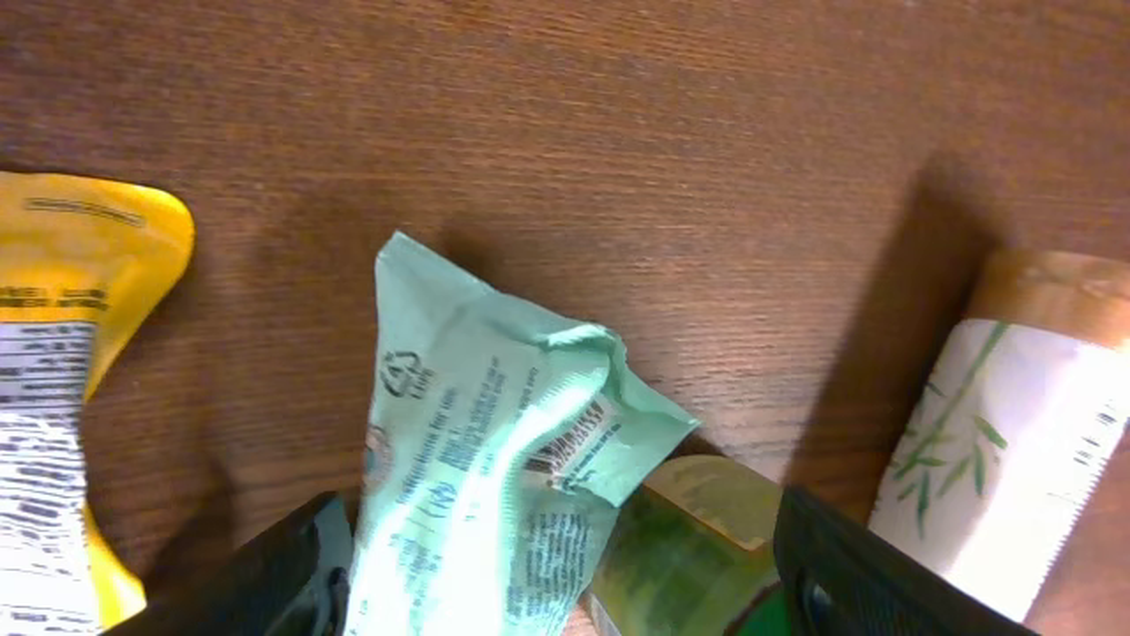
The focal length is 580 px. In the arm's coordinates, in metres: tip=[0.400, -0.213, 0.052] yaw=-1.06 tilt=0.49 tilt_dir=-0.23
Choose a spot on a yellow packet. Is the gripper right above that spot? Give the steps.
Yellow packet: pixel (96, 235)
Going straight down, the gripper lands at: (523, 471)
Gap right in the image ≈ -0.080 m
Gap up in the image ≈ 0.047 m
Image right, in the arm's axes = (cos(yaw), sin(yaw)) = (cos(-1.06), sin(-1.06)) = (0.489, -0.872)
Image up, in the arm's axes = (-sin(yaw), cos(yaw)) = (0.872, 0.489)
Move = gap right × image right + gap up × image up = -0.080 × (0.489, -0.872) + 0.047 × (0.872, 0.489) = (0.002, 0.093) m
Goal = tip + move = (0.400, -0.213) + (0.002, 0.093) = (0.402, -0.120) m
Length of the move = √(0.002² + 0.093²) = 0.093 m
Lined up (within 0.02 m)? 0.093 ≥ 0.02, so no
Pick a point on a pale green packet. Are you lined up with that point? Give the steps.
Pale green packet: pixel (523, 431)
Going straight down, the gripper lands at: (523, 471)
Gap right in the image ≈ -0.001 m
Gap up in the image ≈ 0.009 m
Image right, in the arm's axes = (cos(yaw), sin(yaw)) = (cos(-1.06), sin(-1.06)) = (0.489, -0.872)
Image up, in the arm's axes = (-sin(yaw), cos(yaw)) = (0.872, 0.489)
Move = gap right × image right + gap up × image up = -0.001 × (0.489, -0.872) + 0.009 × (0.872, 0.489) = (0.007, 0.005) m
Goal = tip + move = (0.400, -0.213) + (0.007, 0.005) = (0.407, -0.208) m
Length of the move = √(0.007² + 0.005²) = 0.009 m
Lined up (within 0.02 m)? 0.009 < 0.02, so yes
